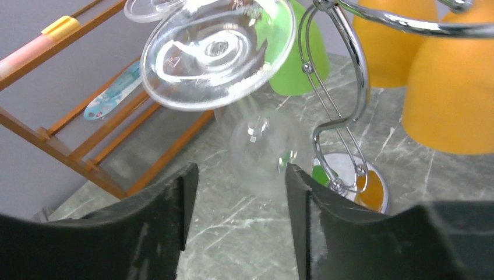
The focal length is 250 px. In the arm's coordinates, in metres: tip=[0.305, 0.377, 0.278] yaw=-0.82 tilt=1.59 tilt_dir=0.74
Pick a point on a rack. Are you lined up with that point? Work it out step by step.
Rack: at (42, 137)
Going straight down, the gripper lands at: (302, 278)
Gap right in the picture ≈ -0.328 m
Gap up in the picture ≈ 0.157 m
Picture right, in the arm's axes = (cos(yaw), sin(yaw)) = (cos(-0.82), sin(-0.82)) = (0.682, -0.731)
Picture up, in the arm's axes = (-sin(yaw), cos(yaw)) = (0.731, 0.682)
Move = gap right × picture right + gap up × picture up = -0.328 × (0.682, -0.731) + 0.157 × (0.731, 0.682) = (-0.109, 0.347) m
Target = tip + move = (0.305, 0.377) + (-0.109, 0.347) = (0.196, 0.724) m
Length of the move = √((-0.109)² + 0.347²) = 0.364 m
Lined up (within 0.02 m)? 0.364 ≥ 0.02, so no
